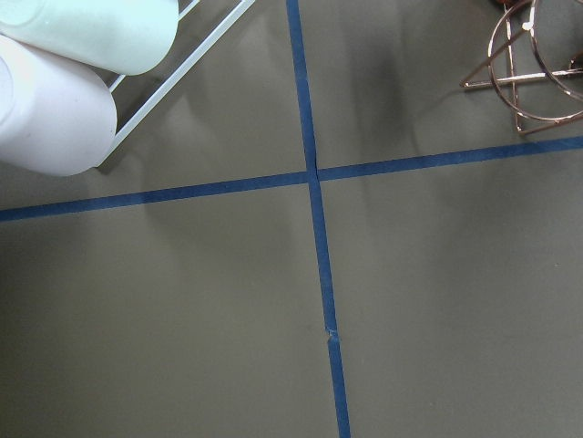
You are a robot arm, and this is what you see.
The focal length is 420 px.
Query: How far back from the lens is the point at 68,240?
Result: I'd estimate 0.368 metres.
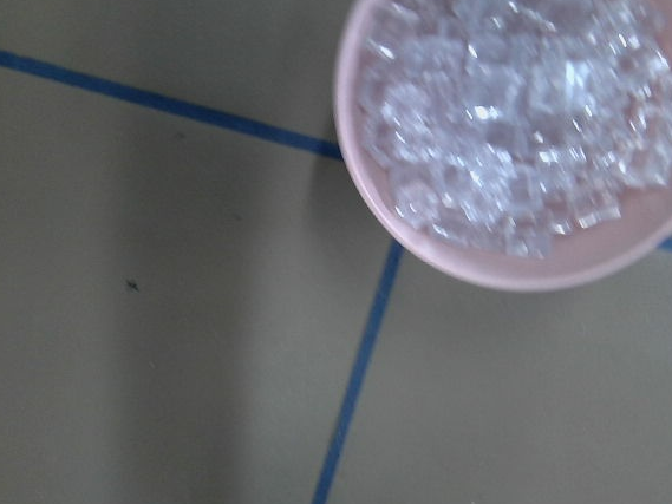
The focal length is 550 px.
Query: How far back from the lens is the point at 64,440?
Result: I'd estimate 0.395 metres.
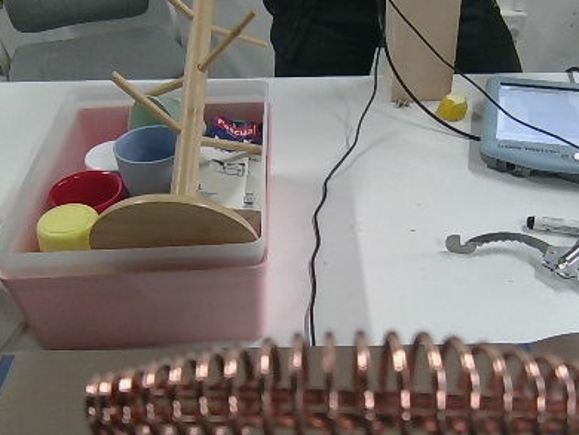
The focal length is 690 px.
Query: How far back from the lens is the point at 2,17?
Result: I'd estimate 2.180 metres.
